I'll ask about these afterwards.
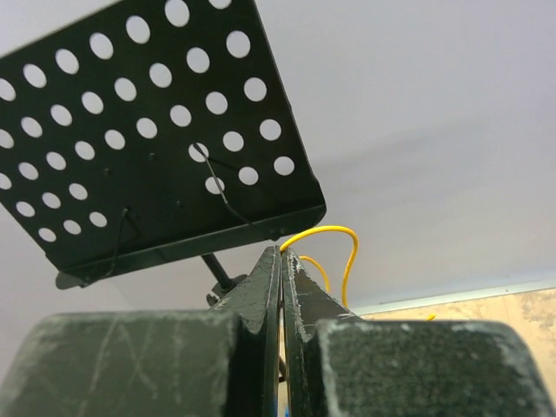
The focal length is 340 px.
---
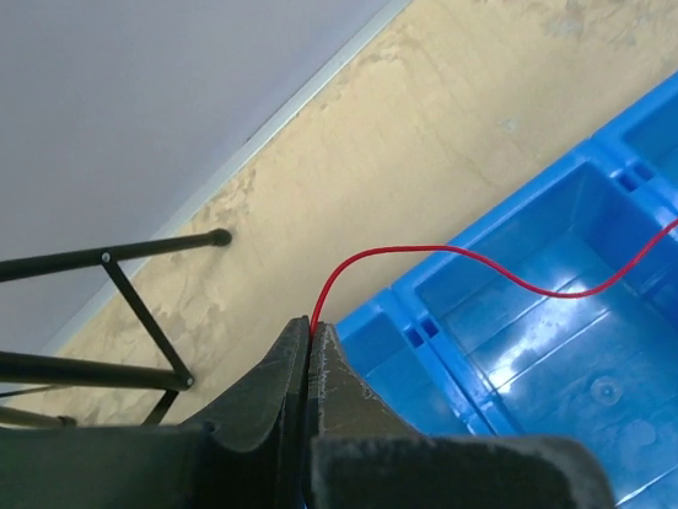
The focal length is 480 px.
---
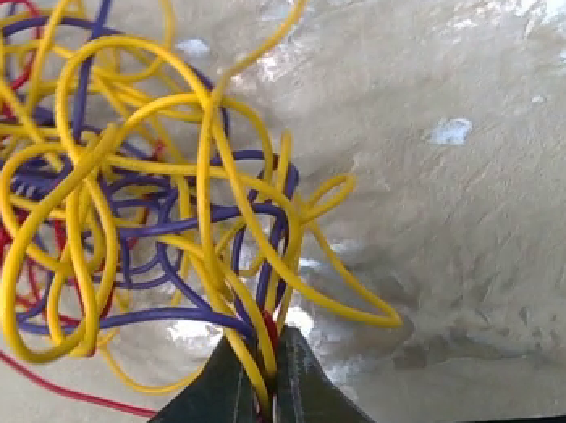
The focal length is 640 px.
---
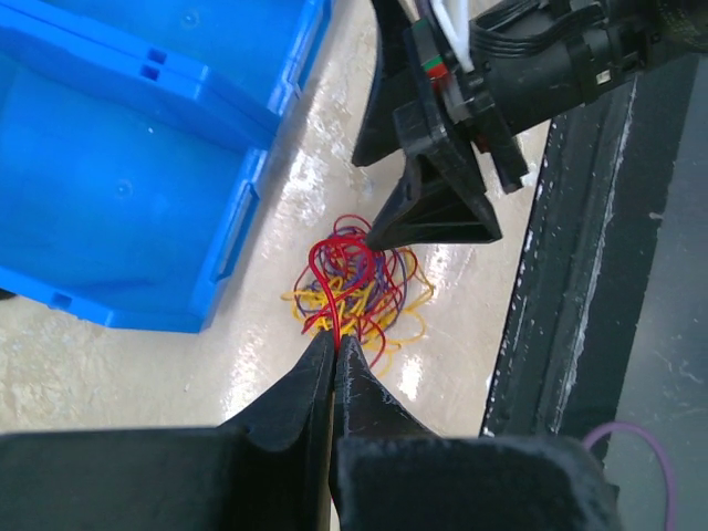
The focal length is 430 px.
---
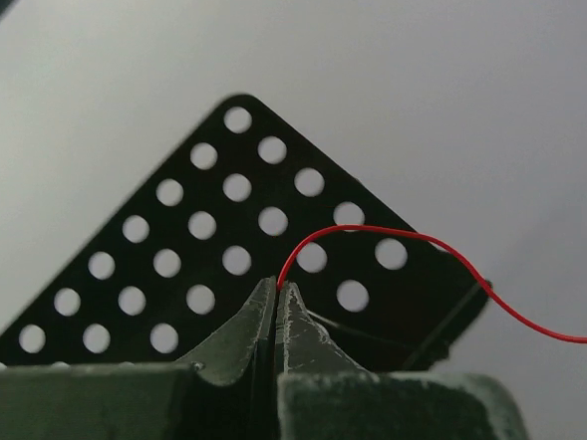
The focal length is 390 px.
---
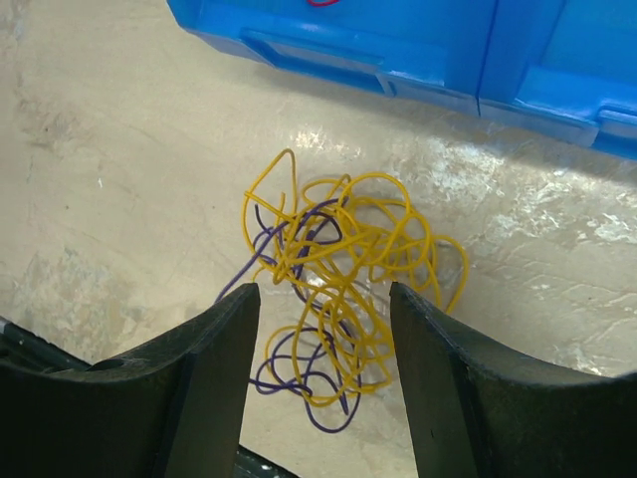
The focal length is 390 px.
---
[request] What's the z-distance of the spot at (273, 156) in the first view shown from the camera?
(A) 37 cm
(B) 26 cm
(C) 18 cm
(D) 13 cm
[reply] A
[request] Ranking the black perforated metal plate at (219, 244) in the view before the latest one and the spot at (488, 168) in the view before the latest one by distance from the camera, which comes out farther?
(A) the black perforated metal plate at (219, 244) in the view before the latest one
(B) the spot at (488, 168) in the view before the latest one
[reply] B
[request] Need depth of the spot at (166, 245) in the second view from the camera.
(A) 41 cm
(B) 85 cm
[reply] A
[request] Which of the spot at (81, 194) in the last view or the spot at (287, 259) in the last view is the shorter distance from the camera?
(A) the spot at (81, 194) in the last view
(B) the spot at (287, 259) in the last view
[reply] B
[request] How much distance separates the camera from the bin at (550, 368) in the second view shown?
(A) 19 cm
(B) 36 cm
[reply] B
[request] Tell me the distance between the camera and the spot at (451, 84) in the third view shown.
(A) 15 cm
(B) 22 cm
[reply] A
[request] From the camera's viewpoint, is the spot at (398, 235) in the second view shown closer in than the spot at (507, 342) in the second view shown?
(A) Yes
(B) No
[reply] B
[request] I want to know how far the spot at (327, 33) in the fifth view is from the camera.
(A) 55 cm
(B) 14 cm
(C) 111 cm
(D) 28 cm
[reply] A
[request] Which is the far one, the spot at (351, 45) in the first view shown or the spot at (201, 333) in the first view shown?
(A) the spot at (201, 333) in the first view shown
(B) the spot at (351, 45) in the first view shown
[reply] B
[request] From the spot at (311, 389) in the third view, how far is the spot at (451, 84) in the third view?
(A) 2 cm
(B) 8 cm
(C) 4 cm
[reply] B
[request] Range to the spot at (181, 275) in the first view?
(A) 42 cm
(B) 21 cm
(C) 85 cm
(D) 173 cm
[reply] C
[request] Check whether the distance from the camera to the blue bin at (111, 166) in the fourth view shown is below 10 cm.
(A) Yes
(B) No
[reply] B
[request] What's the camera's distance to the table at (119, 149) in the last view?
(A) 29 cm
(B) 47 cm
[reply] A
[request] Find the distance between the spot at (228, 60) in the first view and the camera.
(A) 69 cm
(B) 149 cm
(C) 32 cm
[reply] C
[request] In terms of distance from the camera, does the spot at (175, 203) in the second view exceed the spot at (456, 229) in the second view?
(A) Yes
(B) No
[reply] A
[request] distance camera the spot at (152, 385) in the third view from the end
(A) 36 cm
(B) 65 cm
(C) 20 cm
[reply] A
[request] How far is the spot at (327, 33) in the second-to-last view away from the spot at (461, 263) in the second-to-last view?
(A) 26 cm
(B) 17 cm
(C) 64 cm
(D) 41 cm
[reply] D
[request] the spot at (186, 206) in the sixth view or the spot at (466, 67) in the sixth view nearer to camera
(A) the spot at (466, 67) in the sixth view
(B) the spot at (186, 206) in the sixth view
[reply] A
